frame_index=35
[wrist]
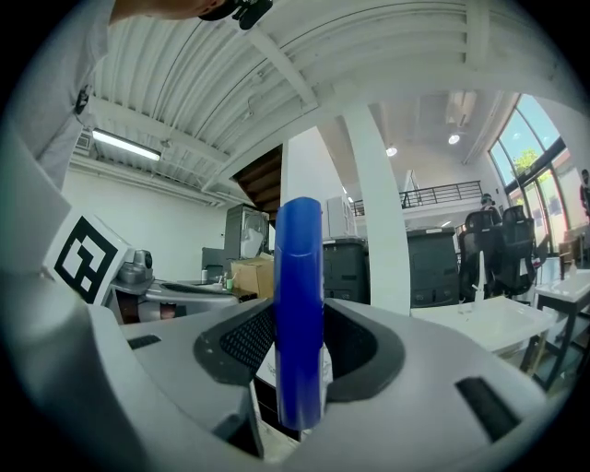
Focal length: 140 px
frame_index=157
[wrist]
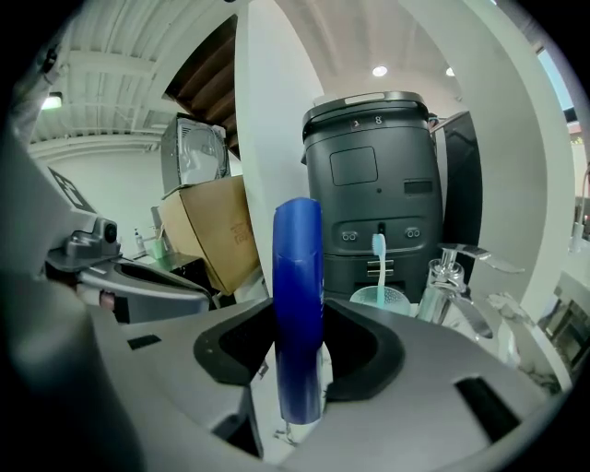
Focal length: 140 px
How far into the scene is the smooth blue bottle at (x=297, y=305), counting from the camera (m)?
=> Looks like 0.08 metres.
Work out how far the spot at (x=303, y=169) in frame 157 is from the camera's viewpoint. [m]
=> It's roughly 0.91 metres from the lens.
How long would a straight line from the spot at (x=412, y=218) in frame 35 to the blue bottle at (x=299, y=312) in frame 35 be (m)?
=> 6.66 metres
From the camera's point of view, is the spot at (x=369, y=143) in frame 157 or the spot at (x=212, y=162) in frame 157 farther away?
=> The spot at (x=212, y=162) in frame 157, it's more distant.
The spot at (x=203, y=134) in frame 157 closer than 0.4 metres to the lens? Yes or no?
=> No
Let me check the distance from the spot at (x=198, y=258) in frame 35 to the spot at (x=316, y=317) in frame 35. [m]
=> Somewhere around 3.78 metres.
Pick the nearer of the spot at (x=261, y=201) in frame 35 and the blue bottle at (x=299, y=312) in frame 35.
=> The blue bottle at (x=299, y=312) in frame 35, by the look of it.
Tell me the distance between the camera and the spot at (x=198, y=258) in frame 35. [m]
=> Maybe 2.91 metres.
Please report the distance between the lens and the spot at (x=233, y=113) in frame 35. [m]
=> Depth: 1.37 metres.
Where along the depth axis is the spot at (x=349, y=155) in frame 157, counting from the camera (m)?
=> I'd estimate 0.43 metres.
